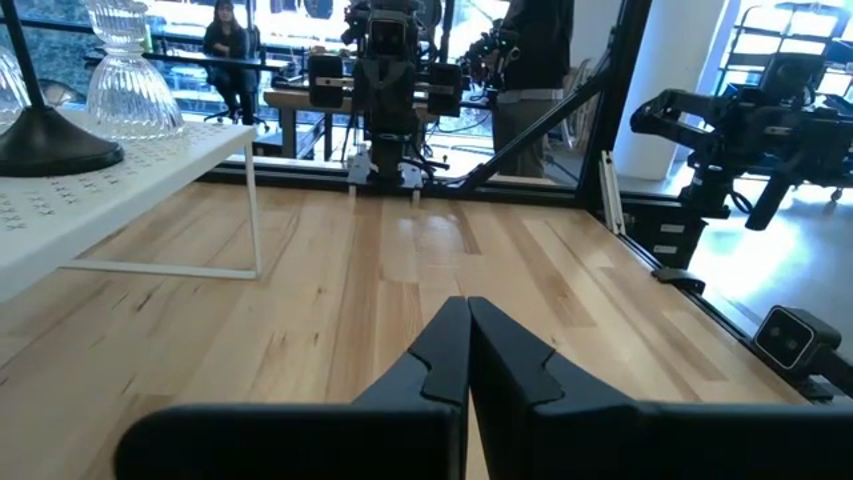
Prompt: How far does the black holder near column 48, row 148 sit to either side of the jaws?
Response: 21.8cm left.

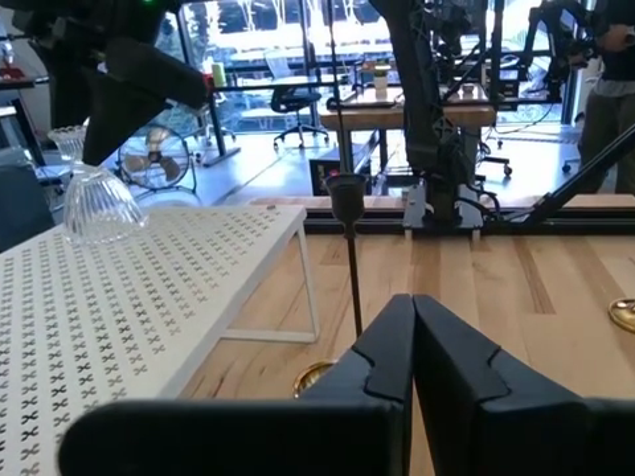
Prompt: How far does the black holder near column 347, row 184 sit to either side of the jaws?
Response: 3.6cm left.

